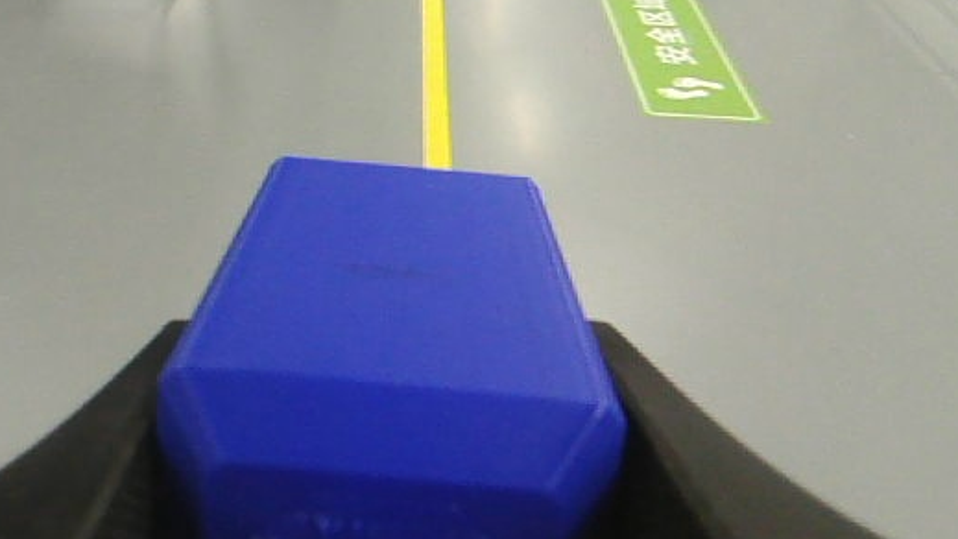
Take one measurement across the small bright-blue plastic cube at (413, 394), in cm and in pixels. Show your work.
True size ≈ 4.6 cm
Edges: (161, 391), (615, 398)
Size in the image = √((615 − 161)² + (398 − 391)²) = 454 px
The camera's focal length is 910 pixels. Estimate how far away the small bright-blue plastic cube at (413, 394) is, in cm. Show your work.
Distance from the camera = focal length × true size ÷ size in the image = 910 × 4.6 ÷ 454 = 9.2 cm
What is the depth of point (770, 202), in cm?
185.8
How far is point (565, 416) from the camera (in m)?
0.091
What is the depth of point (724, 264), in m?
1.688
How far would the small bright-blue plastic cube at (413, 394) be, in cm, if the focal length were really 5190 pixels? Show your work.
Distance from the camera = focal length × true size ÷ size in the image = 5190 × 4.6 ÷ 454 = 52.6 cm
